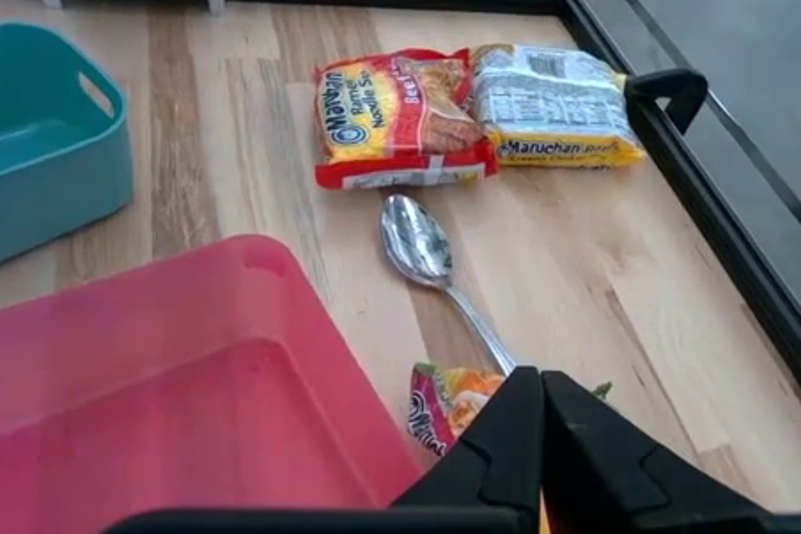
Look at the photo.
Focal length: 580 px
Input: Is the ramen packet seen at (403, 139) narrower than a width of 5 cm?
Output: no
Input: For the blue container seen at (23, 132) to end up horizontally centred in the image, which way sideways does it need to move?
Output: right
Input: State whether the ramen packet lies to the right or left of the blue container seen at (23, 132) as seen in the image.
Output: right
